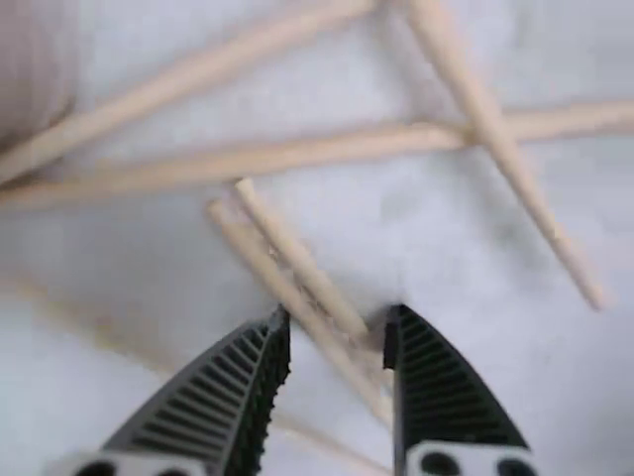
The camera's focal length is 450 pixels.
Query: Tell me which of the point at (618, 61) and the point at (208, 282) sits nearer to the lens. Reply in plain English.
Result: The point at (618, 61) and the point at (208, 282) differ in depth, and the closer of them is the point at (618, 61).
Query: The point at (102, 224) — depth? A rough figure will do. Reply in plain English.
Result: The distance from the camera to the point at (102, 224) comes out to 0.12 m.
Query: Depth to the point at (323, 188), please. A rough figure will do. Reply in plain English.
Result: The camera sees the point at (323, 188) at a depth of 0.12 m.
Query: From the camera, how far is the point at (566, 188)? A rough figure will do. Reply in plain English.
Result: From the look of it, the point at (566, 188) is 0.12 m from the camera.
Query: Where along the depth axis is the point at (235, 84), counting from the camera? A rough figure will do. Reply in plain English.
Result: The camera is separated from the point at (235, 84) by 0.10 m.
Query: What's the depth of the point at (208, 89) in this frame? A rough figure will do. Reply in plain English.
Result: The point at (208, 89) appears at a camera distance of 0.10 m.
